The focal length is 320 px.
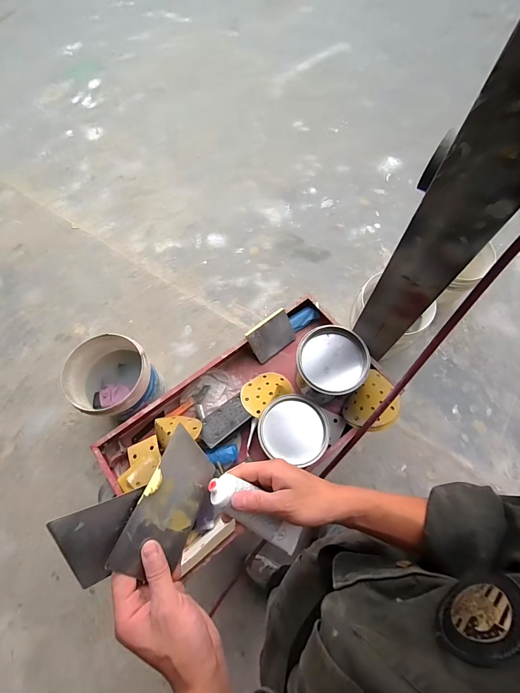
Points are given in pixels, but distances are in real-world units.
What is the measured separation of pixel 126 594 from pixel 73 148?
2.557 meters

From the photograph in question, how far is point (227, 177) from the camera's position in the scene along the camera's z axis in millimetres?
2038

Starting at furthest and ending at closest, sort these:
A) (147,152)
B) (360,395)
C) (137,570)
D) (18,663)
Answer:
1. (147,152)
2. (18,663)
3. (360,395)
4. (137,570)

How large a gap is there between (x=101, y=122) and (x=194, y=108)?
0.617 m

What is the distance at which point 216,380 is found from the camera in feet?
2.656

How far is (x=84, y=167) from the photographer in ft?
6.656

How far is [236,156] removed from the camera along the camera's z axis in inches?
80.52

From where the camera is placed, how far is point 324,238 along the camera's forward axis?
175.7 centimetres

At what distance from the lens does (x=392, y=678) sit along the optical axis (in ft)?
0.717

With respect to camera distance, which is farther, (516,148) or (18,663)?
(18,663)

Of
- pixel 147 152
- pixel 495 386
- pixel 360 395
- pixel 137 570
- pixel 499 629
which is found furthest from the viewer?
pixel 147 152

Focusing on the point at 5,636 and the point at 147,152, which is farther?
the point at 147,152

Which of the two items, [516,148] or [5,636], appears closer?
[516,148]

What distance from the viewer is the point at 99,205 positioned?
1892mm

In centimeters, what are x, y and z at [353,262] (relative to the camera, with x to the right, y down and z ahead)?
(51.7, -46.6, 175.5)

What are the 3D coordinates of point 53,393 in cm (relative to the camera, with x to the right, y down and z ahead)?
(-96.5, 22.1, 147.7)

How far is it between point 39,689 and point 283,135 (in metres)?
2.816

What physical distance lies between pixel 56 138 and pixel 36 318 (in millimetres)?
1280

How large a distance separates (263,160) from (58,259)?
1376 millimetres

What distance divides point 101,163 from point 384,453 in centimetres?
234.3

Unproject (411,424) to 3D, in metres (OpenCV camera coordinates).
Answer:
(0.667, 0.343, 1.394)

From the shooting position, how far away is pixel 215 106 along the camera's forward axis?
81.38 inches

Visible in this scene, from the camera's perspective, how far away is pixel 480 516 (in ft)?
1.074
